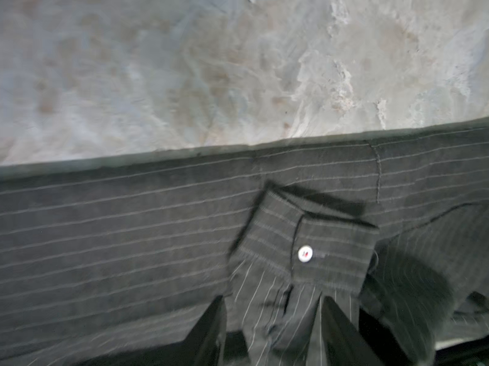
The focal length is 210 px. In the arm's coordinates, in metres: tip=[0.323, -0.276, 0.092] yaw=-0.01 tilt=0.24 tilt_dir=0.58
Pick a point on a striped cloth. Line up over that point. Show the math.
Striped cloth: pixel (109, 245)
Spot straight below the gripper: (252, 224)
Gap right in the image ≈ -0.104 m
Gap up in the image ≈ -0.007 m
Image right, in the arm's axes = (cos(yaw), sin(yaw)) = (cos(-0.01), sin(-0.01)) = (1.000, -0.010)
Image up, in the arm's axes = (-sin(yaw), cos(yaw)) = (0.010, 1.000)
Move = gap right · image right + gap up · image up = -0.104 · (1.000, -0.010) + (-0.007) · (0.010, 1.000) = (-0.104, -0.006) m
Target = tip + move = (0.323, -0.276) + (-0.104, -0.006) = (0.219, -0.282) m
Distance to move = √((-0.104)² + (-0.006)²) = 0.104 m
Lined up already (within 0.02 m)? 0.104 ≥ 0.02, so no
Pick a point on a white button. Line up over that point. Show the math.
White button: pixel (304, 253)
Spot straight below the gripper: (252, 224)
Gap right in the image ≈ 0.041 m
Gap up in the image ≈ -0.027 m
Image right, in the arm's axes = (cos(yaw), sin(yaw)) = (cos(-0.01), sin(-0.01)) = (1.000, -0.010)
Image up, in the arm's axes = (-sin(yaw), cos(yaw)) = (0.010, 1.000)
Move = gap right · image right + gap up · image up = 0.041 · (1.000, -0.010) + (-0.027) · (0.010, 1.000) = (0.041, -0.027) m
Target = tip + move = (0.323, -0.276) + (0.041, -0.027) = (0.364, -0.303) m
Distance to move = √(0.041² + (-0.027)²) = 0.049 m
Lined up already (within 0.02 m)? 0.049 ≥ 0.02, so no
